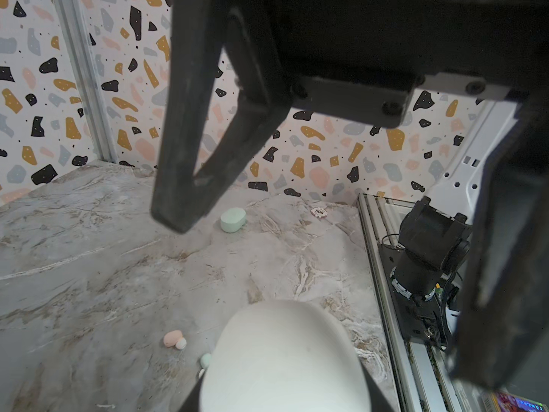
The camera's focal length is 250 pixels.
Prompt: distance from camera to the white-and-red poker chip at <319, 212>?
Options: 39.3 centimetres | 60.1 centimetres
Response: 60.1 centimetres

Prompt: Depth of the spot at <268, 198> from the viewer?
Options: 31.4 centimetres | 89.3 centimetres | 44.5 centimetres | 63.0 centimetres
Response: 63.0 centimetres

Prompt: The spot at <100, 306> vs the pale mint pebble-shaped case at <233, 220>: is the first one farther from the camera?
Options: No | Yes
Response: No

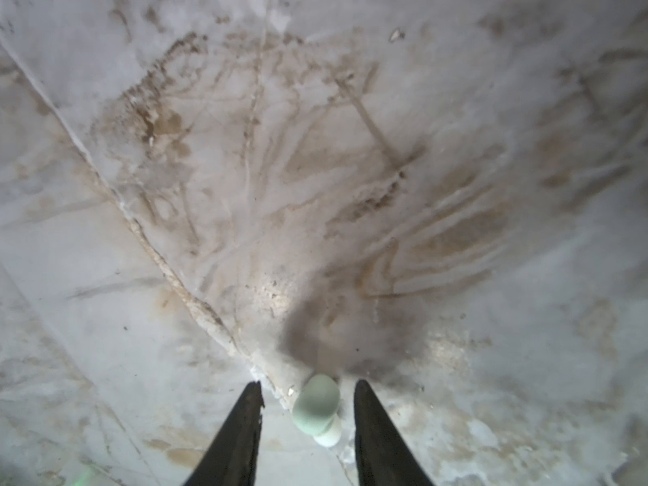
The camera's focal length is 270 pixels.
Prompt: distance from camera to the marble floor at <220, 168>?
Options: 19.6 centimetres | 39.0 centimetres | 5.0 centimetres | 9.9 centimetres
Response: 9.9 centimetres

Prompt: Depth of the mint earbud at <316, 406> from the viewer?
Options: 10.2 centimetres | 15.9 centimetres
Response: 10.2 centimetres

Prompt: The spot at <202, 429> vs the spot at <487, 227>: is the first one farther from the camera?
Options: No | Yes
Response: Yes

